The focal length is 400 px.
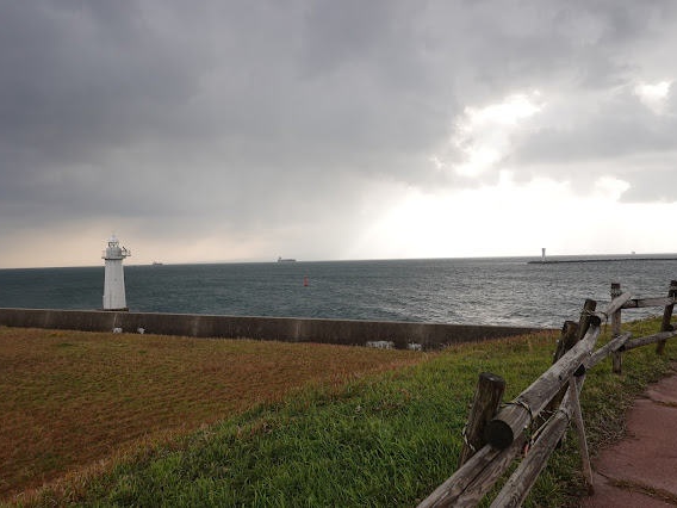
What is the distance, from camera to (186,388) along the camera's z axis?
1068 cm

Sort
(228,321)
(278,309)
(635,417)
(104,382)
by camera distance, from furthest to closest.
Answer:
(278,309)
(228,321)
(104,382)
(635,417)

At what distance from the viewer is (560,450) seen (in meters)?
4.13

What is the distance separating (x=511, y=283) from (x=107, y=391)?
78938 mm

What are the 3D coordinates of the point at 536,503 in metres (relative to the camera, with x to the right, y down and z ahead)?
(1.68, 2.11, 3.29)

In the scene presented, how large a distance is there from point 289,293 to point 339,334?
52.0m

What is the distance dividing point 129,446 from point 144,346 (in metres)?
11.2

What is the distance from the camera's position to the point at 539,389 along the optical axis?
2.75 m

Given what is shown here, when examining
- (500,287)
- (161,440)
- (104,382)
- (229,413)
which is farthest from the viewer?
(500,287)

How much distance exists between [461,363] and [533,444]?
17.6 ft

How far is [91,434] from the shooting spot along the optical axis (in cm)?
804

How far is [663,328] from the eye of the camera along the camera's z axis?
25.1ft

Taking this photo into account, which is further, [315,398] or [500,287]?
[500,287]

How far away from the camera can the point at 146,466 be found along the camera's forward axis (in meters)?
5.08

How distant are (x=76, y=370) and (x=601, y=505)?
1420 cm

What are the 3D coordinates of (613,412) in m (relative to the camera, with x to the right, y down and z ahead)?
(3.55, 2.04, 5.00)

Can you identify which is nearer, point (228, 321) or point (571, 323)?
point (571, 323)

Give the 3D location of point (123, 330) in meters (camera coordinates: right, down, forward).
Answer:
(-11.57, 4.17, 21.60)

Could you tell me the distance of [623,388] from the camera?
5.85 meters

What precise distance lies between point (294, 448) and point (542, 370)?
4.55 meters

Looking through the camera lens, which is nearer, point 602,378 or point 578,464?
point 578,464

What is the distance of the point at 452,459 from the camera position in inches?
156

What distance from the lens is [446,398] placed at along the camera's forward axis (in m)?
5.82
